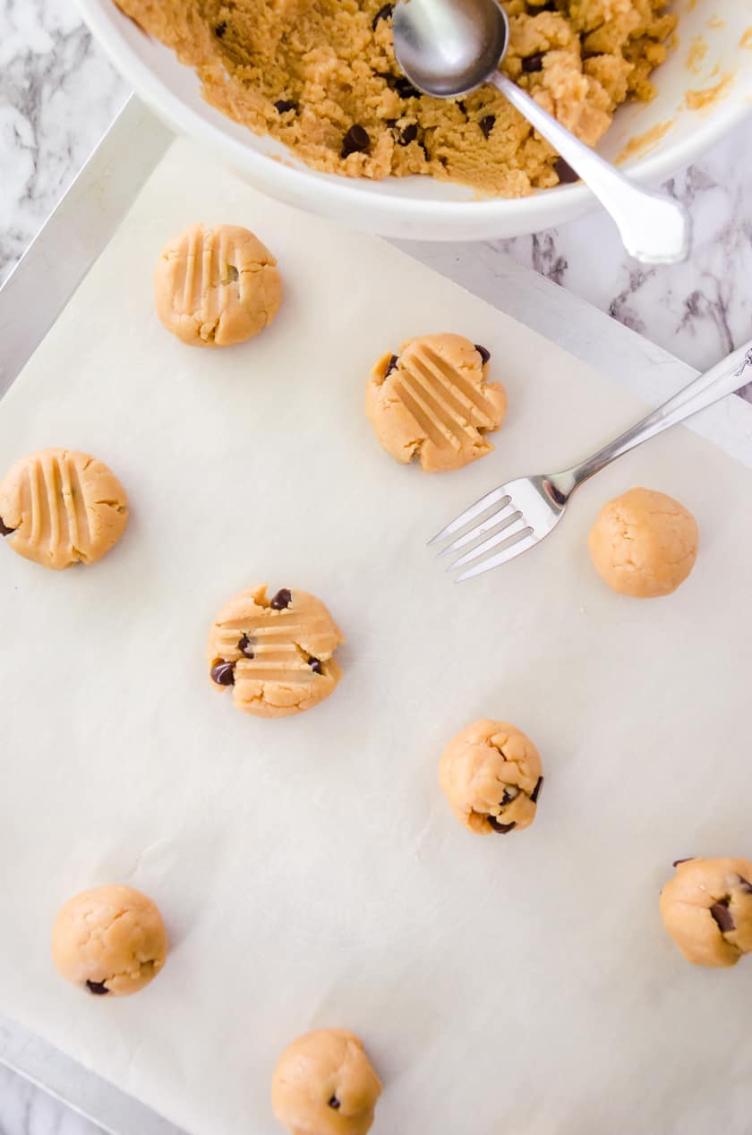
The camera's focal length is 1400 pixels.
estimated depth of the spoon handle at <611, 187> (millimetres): 397
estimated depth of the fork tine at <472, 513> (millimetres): 500
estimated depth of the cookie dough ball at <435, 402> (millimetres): 497
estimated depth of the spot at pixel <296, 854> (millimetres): 497
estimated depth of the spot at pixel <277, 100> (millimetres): 433
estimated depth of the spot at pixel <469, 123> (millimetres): 435
